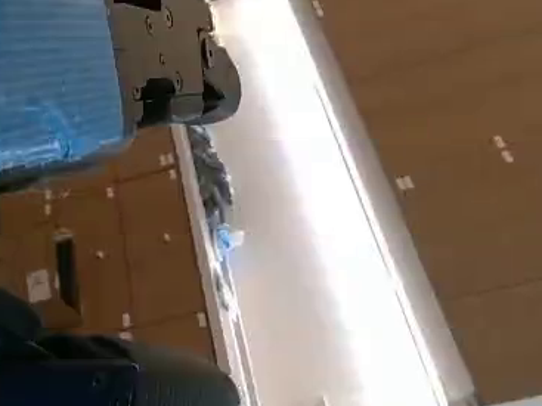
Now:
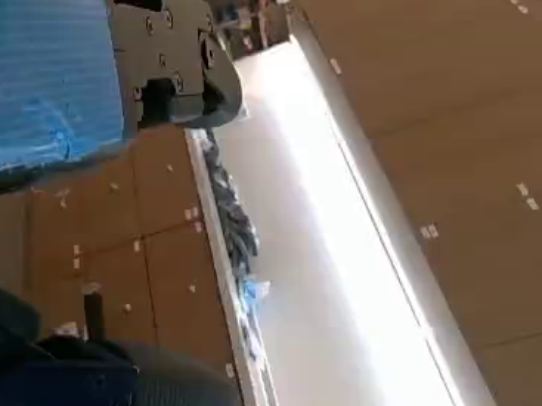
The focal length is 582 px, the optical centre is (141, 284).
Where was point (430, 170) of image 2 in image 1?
[409, 120]
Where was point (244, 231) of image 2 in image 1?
[219, 179]
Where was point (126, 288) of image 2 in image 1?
[98, 236]
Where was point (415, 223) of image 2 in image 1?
[391, 174]
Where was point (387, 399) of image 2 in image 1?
[356, 349]
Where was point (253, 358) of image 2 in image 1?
[225, 308]
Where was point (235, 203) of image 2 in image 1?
[211, 150]
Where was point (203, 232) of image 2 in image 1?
[177, 180]
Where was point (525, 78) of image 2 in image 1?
[508, 26]
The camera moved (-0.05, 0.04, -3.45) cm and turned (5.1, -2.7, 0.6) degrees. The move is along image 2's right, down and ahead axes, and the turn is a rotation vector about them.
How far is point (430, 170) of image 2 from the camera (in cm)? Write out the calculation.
Same point in image 1: (409, 120)
Lens distortion: small
Without the rotation = (409, 120) rotated by (-5.1, 2.7, -0.6) degrees = (435, 169)
Disparity in x = 435 - 430 = 5 px, too small to triangulate
Depth ≈ 207.7 cm
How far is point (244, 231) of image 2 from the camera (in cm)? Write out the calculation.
Same point in image 1: (219, 179)
Lens distortion: small
Without the rotation = (219, 179) rotated by (-5.1, 2.7, -0.6) degrees = (245, 230)
Disparity in x = 245 - 244 = 1 px, too small to triangulate
Depth ≈ 259.1 cm
